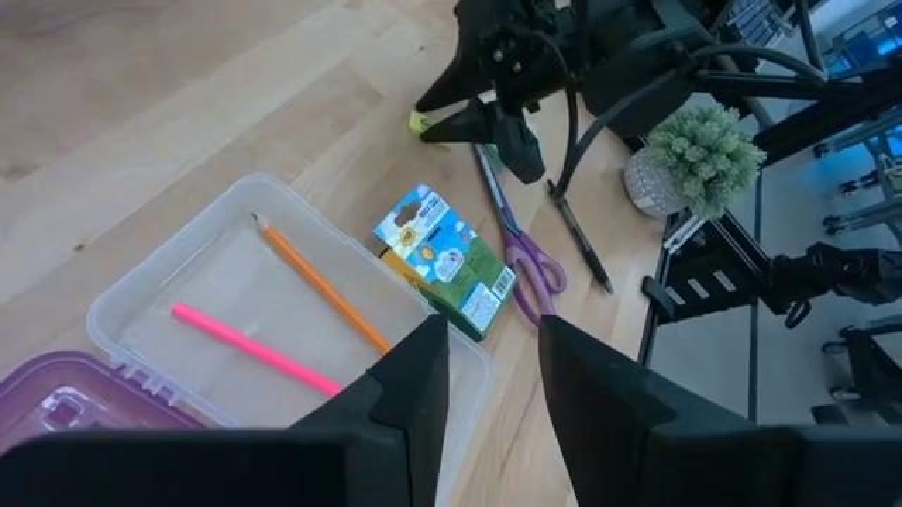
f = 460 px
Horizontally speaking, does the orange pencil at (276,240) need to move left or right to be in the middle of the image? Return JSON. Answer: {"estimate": "right"}
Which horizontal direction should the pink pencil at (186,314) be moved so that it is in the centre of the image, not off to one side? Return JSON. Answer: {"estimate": "right"}
